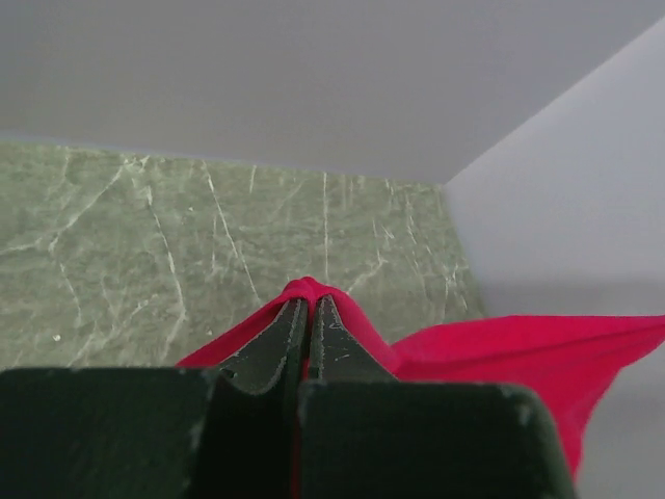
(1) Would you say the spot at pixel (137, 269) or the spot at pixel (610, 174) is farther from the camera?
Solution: The spot at pixel (610, 174)
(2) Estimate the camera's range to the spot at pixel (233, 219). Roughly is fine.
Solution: 654mm
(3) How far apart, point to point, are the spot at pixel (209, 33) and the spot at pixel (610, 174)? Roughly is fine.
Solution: 685mm
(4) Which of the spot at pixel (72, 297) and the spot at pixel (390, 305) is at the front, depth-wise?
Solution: The spot at pixel (72, 297)
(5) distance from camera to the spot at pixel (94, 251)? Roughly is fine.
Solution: 526mm
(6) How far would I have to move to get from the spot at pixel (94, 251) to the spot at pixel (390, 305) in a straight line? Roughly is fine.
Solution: 483mm
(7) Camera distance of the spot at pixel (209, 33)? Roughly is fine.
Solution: 472mm
